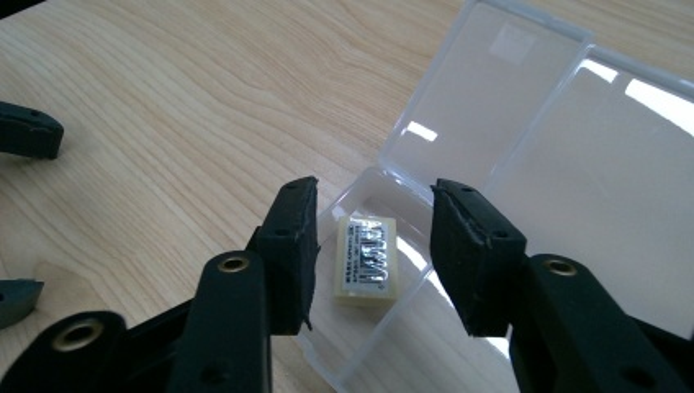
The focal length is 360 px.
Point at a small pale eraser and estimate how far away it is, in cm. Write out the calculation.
Location: (367, 249)
Edge pixels: (366, 216), (366, 305)
Size in the image = 305 - 216 = 89 px
Physical size ≈ 3.4 cm
Depth = focal length * physical size / size in the image = 360 * 3.4 / 89 = 13.8 cm
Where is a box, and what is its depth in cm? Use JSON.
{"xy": [540, 120], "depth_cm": 12.2}
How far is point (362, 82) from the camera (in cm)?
20.2
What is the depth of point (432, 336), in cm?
12.9
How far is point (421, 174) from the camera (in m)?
0.143
